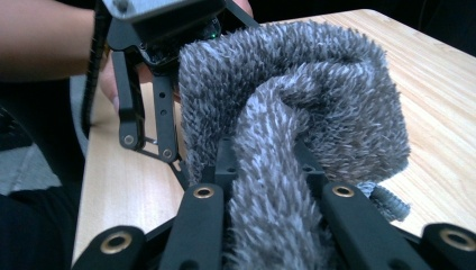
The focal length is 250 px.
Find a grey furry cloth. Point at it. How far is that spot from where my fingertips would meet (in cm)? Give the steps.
Where the fingertips would meet: at (256, 149), depth ≈ 11.2 cm
Grey furry cloth: at (283, 82), depth ≈ 9.1 cm
Forward = object depth - fingertip depth = 9.1 - 11.2 = -2.1 cm
Right of the fingertips ≈ 0.8 cm
Down from the fingertips ≈ -2.6 cm
Distance = √(forward² + right² + down²) = √((-2.1)² + 0.8² + (-2.6)²) = 3.4 cm
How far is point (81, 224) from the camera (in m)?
0.214
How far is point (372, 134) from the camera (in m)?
0.104
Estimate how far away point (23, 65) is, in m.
0.245
